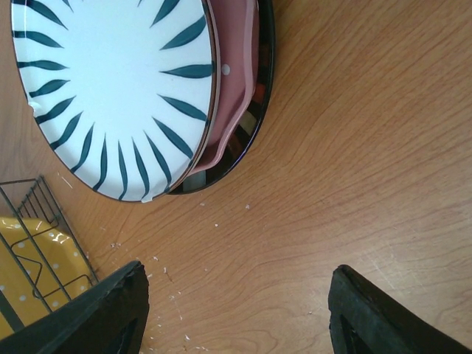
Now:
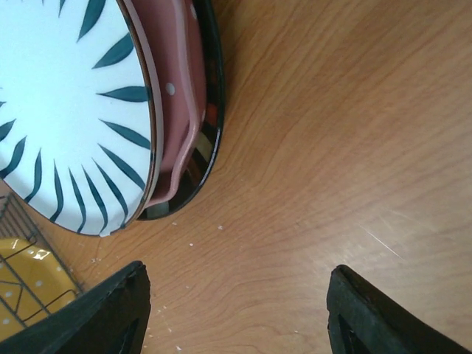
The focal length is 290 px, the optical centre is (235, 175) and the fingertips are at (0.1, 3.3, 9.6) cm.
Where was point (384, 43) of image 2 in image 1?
[409, 40]
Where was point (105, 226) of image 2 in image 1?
[146, 194]
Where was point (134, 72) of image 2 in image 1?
[199, 52]
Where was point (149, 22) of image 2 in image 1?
[220, 10]
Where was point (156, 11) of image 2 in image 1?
[228, 1]
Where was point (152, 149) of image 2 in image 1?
[207, 120]
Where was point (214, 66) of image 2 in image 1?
[267, 51]
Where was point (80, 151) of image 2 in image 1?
[132, 124]
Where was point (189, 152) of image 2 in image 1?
[235, 127]
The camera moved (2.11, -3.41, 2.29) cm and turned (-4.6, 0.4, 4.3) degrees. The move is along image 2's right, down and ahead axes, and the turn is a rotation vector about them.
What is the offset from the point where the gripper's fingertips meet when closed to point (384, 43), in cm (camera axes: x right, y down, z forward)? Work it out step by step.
In image 1: (409, 40)
Lens distortion: small
Without the rotation = (409, 40) rotated by (4.6, -0.4, -4.3) degrees = (402, -2)
Parallax in y = -2 - 43 = -45 px
Pixels from centre = -2 - 175 = -177 px
Depth = (focal length * move down - pixels from centre * move ahead) / parallax = (290 * (-3.41) - (-177) * 2.29) / (-45) = (-988.9 - (-405.33)) / (-45) = -583.57 / (-45) = 13.0 cm
Right of the camera = (x - centre x) * depth / focal length = (384 - 235) * 13.0 / 290 = 6.7 cm
Down from the camera = (y - centre y) * depth / focal length = (43 - 175) * 13.0 / 290 = -5.9 cm
From the fingertips = (right, down, depth) - fingertips = (6.7, -5.9, 13.0) - (0.1, 3.3, 9.6) = (6.6, -9.2, 3.4) cm
Would the fingertips close on that exact spot? no
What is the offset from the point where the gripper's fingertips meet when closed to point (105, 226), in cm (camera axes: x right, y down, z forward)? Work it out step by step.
In image 1: (146, 194)
Lens distortion: small
Without the rotation = (146, 194) rotated by (4.6, -0.4, -4.3) degrees = (145, 177)
Parallax in y = 177 - 226 = -49 px
Pixels from centre = 177 - 175 = 2 px
Depth = (focal length * move down - pixels from centre * move ahead) / parallax = (290 * (-3.41) - 2 * 2.29) / (-49) = (-988.9 - 4.58) / (-49) = -993.48 / (-49) = 20.3 cm
Right of the camera = (x - centre x) * depth / focal length = (105 - 235) * 20.3 / 290 = -9.1 cm
Down from the camera = (y - centre y) * depth / focal length = (226 - 175) * 20.3 / 290 = 3.6 cm
From the fingertips = (right, down, depth) - fingertips = (-9.1, 3.6, 20.3) - (0.1, 3.3, 9.6) = (-9.2, 0.3, 10.7) cm
Would the fingertips close on that exact spot? no
